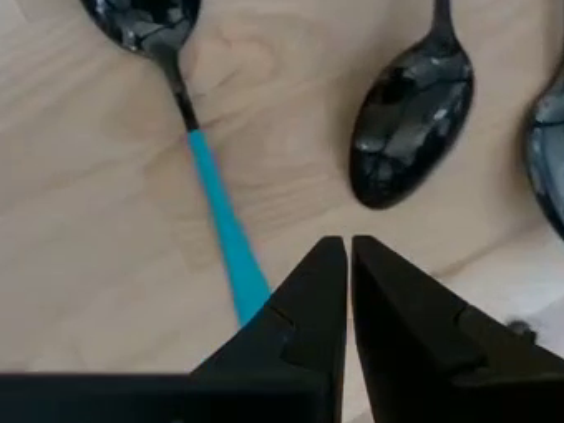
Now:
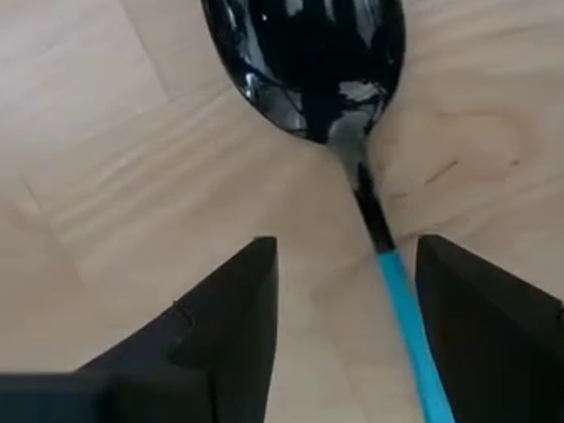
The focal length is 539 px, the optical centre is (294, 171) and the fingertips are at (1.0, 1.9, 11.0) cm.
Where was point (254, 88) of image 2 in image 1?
[104, 12]
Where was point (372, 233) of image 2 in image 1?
[186, 122]
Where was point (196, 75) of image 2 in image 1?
[50, 3]
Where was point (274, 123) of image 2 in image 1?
[114, 41]
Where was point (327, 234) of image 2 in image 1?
[153, 124]
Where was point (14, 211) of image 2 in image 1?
out of view
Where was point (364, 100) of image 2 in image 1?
[180, 21]
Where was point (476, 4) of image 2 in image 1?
out of view
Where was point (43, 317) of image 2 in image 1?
out of view
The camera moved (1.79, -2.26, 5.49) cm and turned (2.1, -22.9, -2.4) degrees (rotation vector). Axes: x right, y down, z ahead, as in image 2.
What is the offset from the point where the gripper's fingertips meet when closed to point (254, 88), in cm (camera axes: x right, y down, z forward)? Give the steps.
Same point in image 1: (104, 12)
Lens distortion: small
Without the rotation = (104, 12) rotated by (-2.1, 22.9, 2.4) degrees = (333, 38)
Parallax in x = 333 - 254 = 79 px
Pixels from centre = 333 - 294 = 39 px
Depth = (focal length · move right - pixels from centre · move ahead) / parallax = (539 · 1.79 - 39 · 5.49) / 79 = (964.81 - 214.11) / 79 = 750.7 / 79 = 9.5 cm
Right of the camera = (x - centre x) · depth / focal length = (254 - 294) · 9.5 / 539 = -0.7 cm
Down from the camera = (y - centre y) · depth / focal length = (88 - 171) · 9.5 / 539 = -1.5 cm
From the fingertips = (right, down, depth) - fingertips = (-0.7, -1.5, 9.5) - (1.0, 1.9, 11.0) = (-1.7, -3.4, -1.5) cm
Would closing now pinch that exact spot? no
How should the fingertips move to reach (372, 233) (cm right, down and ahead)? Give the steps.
Same point in image 1: (186, 122)
Lens distortion: small
Without the rotation = (186, 122) rotated by (-2.1, 22.9, 2.4) degrees = (406, 142)
Parallax in y = 142 - 233 = -91 px
Pixels from centre = 142 - 171 = -29 px
Depth = (focal length · move down - pixels from centre · move ahead) / parallax = (539 · (-2.26) - (-29) · 5.49) / (-91) = (-1218.14 - (-159.21)) / (-91) = -1058.93 / (-91) = 11.6 cm
Right of the camera = (x - centre x) · depth / focal length = (372 - 294) · 11.6 / 539 = 1.7 cm
Down from the camera = (y - centre y) · depth / focal length = (233 - 171) · 11.6 / 539 = 1.3 cm
From the fingertips = (right, down, depth) - fingertips = (1.7, 1.3, 11.6) - (1.0, 1.9, 11.0) = (0.7, -0.6, 0.6) cm
Would closing now pinch that exact spot? maybe
